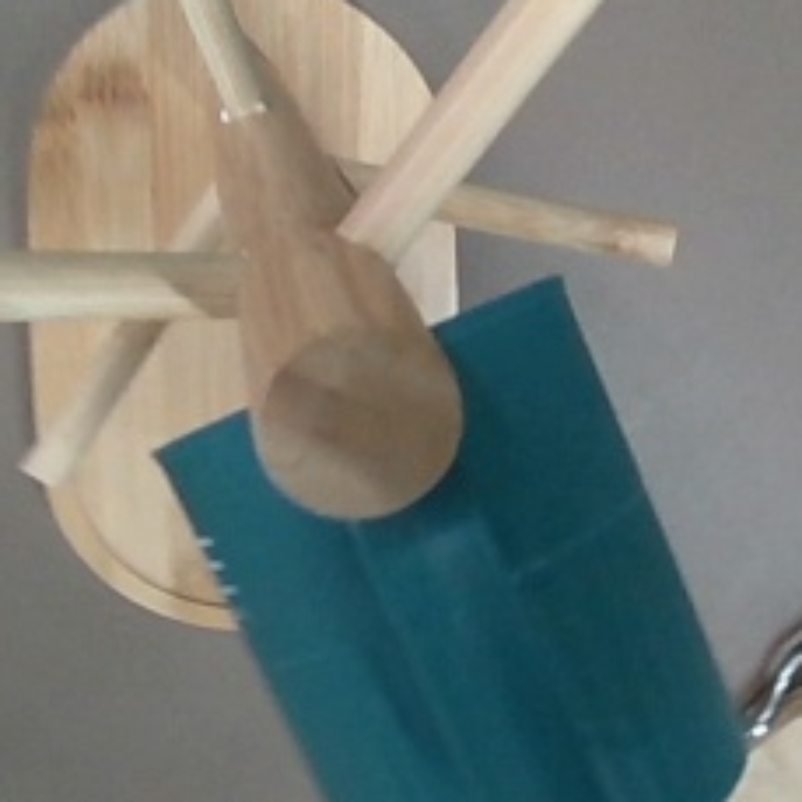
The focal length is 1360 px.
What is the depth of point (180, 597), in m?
0.466
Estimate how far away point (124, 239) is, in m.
0.419
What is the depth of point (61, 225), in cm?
41.3
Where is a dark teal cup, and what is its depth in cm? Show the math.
Pixel: (485, 660)
Opposite edges: (286, 711), (667, 543)
Apparent span = √((667 - 286)² + (711 - 543)²) = 416 px
Actual span ≈ 6.7 cm
Distance = focal length · actual span / apparent span = 1360 · 6.7 / 416 = 21.9 cm
